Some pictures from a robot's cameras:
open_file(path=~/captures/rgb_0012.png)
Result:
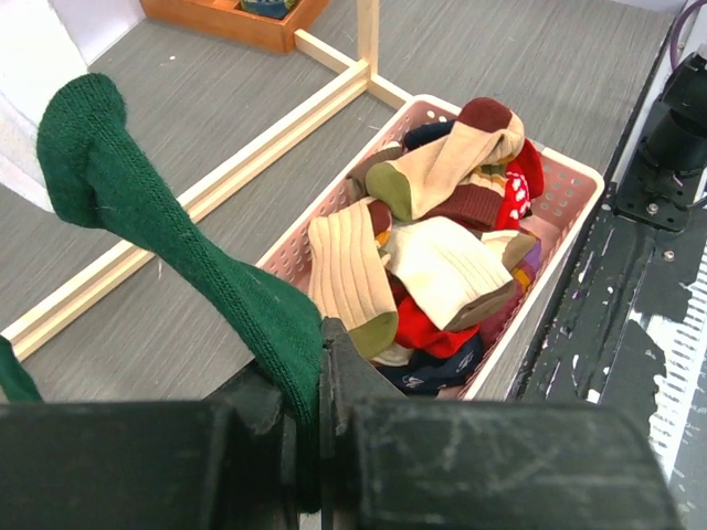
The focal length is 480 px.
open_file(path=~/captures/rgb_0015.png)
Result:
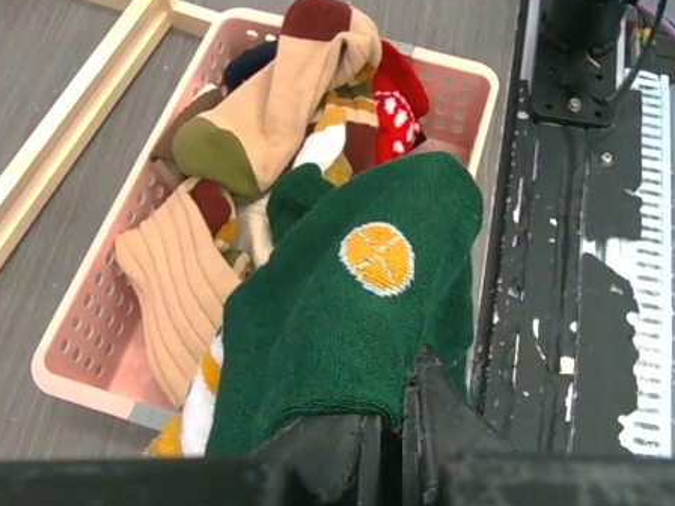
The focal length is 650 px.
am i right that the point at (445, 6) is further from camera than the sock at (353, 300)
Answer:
Yes.
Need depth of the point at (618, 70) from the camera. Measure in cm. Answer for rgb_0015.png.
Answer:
Approx. 54.1 centimeters.
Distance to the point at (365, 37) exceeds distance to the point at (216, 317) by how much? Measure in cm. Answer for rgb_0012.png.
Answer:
Approx. 8.4 centimeters.
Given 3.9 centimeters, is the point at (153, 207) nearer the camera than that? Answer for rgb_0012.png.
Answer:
No.
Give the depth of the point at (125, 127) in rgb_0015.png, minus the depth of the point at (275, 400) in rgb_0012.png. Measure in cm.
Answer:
46.5 centimeters.
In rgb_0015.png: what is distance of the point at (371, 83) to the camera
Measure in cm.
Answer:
Approx. 45.2 centimeters.
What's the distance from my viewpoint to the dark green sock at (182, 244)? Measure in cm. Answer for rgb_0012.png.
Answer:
Approx. 8.8 centimeters.
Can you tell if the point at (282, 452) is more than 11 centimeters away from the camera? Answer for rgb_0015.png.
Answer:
No.
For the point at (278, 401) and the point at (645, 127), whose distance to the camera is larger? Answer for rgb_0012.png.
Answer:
The point at (645, 127).
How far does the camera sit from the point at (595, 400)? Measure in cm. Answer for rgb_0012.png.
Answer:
Approx. 44.1 centimeters.
